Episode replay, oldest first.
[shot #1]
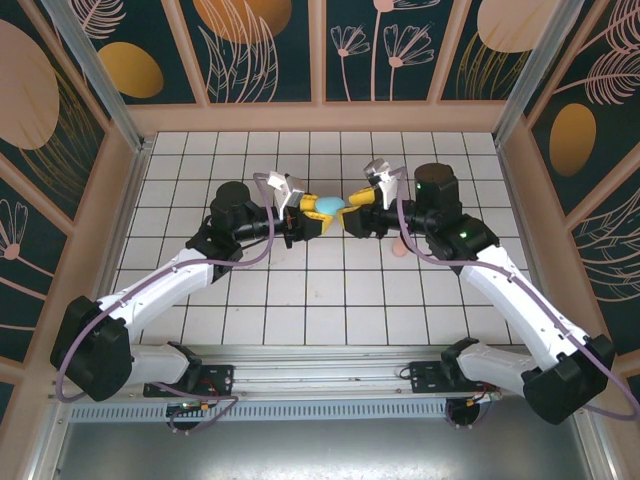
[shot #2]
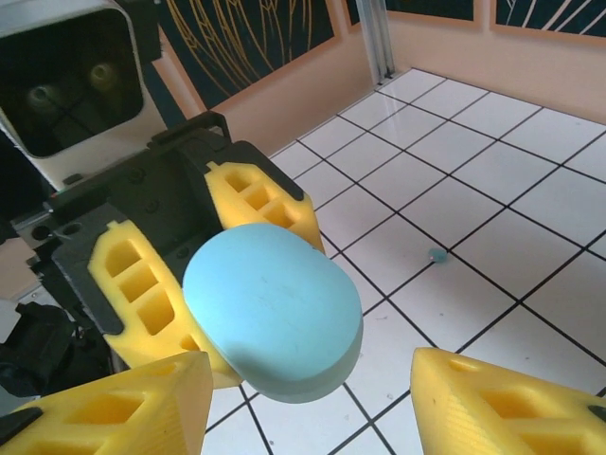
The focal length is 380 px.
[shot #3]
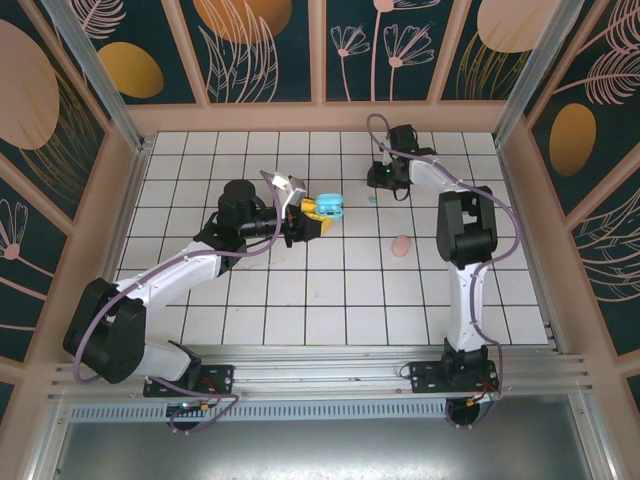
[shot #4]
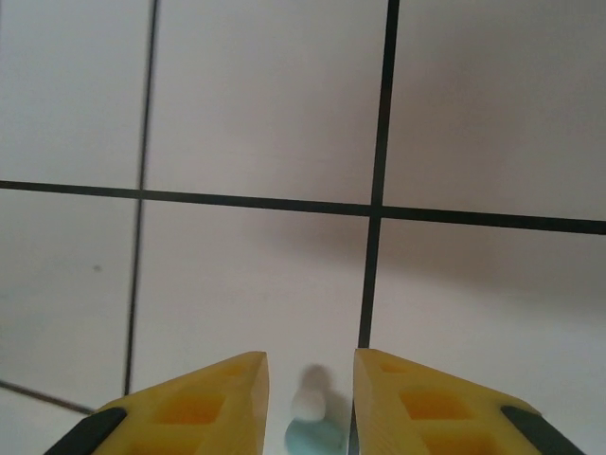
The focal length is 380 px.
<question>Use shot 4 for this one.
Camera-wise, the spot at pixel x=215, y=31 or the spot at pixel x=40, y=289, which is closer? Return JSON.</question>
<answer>{"result": "spot at pixel x=215, y=31"}</answer>
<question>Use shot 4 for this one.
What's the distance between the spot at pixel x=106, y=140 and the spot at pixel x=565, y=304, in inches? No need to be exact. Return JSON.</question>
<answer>{"result_in": 7}</answer>
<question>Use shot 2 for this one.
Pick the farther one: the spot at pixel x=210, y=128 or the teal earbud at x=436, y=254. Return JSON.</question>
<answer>{"result": "teal earbud at x=436, y=254"}</answer>
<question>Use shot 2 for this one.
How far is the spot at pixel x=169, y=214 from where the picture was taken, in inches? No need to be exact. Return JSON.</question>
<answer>{"result_in": 7}</answer>
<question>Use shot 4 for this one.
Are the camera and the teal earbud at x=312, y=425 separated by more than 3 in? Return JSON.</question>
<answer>{"result": true}</answer>
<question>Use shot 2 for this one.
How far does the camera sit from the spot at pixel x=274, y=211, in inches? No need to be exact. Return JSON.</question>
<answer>{"result_in": 5}</answer>
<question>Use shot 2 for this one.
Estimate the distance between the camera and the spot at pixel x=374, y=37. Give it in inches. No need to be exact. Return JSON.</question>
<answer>{"result_in": 31}</answer>
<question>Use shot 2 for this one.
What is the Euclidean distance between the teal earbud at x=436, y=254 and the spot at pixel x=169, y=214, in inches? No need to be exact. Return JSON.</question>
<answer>{"result_in": 14}</answer>
